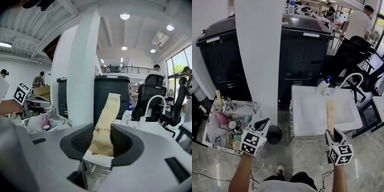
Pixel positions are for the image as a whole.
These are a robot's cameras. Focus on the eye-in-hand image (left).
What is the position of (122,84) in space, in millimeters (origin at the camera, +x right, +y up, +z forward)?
(339, 156, 683)

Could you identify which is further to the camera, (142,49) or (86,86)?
(142,49)

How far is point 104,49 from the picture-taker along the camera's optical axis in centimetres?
459.4

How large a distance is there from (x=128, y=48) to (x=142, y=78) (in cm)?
341.4

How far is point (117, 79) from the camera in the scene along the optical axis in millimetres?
666

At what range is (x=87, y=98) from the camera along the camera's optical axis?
602mm

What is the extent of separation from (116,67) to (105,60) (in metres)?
1.440

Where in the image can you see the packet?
(106,118)

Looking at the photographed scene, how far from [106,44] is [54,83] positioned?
561.9cm

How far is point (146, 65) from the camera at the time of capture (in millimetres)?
3949

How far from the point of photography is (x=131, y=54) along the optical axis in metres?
4.233

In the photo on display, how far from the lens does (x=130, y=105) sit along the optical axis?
0.463m

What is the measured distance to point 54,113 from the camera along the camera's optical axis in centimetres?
60.1

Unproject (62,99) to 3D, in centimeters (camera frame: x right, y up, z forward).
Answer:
(-64.1, -6.7, 99.6)

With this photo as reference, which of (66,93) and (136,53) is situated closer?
(66,93)

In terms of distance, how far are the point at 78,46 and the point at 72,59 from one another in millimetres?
153

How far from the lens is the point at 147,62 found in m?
3.840
